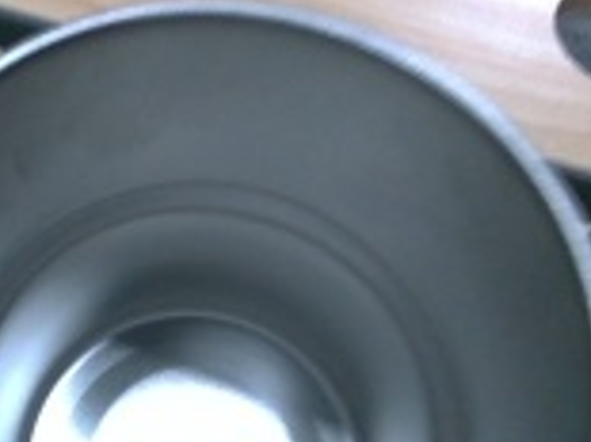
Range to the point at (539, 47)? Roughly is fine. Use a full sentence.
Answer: The camera is separated from the point at (539, 47) by 28 cm.
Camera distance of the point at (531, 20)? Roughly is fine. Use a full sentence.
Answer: Seen from the camera, the point at (531, 20) lies at a depth of 28 cm.
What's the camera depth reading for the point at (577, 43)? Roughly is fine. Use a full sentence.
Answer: The image puts the point at (577, 43) at a depth of 29 cm.
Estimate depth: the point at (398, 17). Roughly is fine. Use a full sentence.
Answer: The point at (398, 17) sits 28 cm from the camera.
